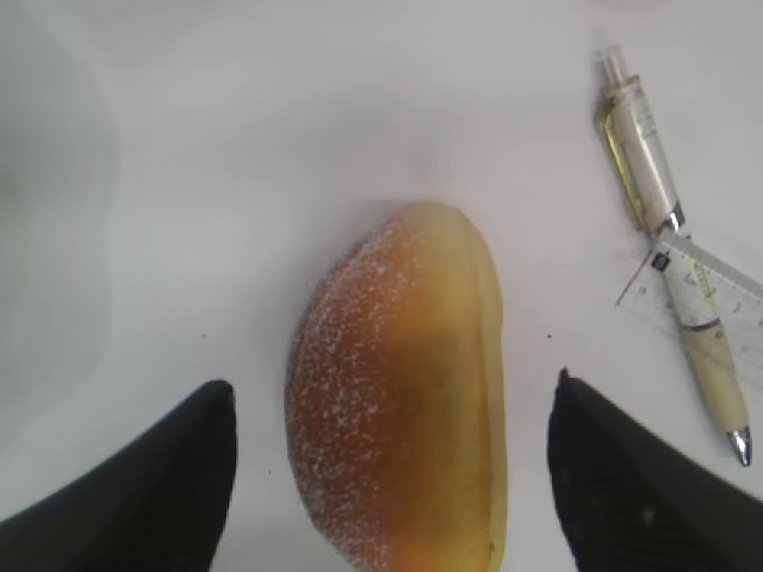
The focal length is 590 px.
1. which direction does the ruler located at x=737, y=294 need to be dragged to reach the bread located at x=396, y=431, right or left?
Left.
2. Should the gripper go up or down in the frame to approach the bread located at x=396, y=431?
Down.
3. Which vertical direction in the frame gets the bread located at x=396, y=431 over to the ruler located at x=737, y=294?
Up.
